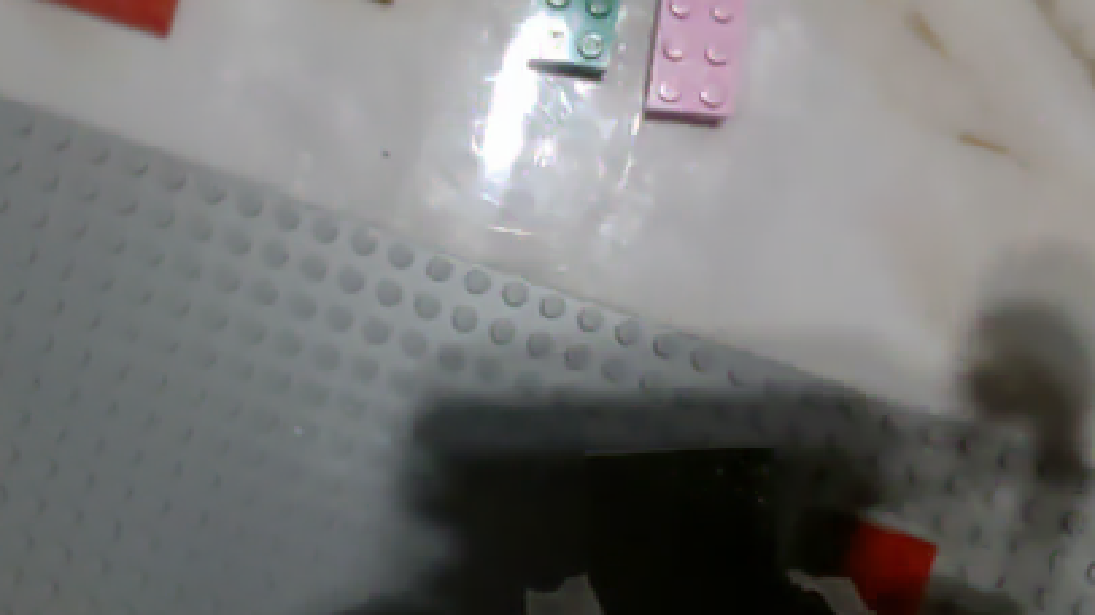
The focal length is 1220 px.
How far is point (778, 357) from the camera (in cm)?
24.6
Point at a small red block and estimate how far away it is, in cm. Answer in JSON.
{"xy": [891, 559], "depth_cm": 23.7}
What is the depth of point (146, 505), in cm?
24.9
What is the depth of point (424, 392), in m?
0.25
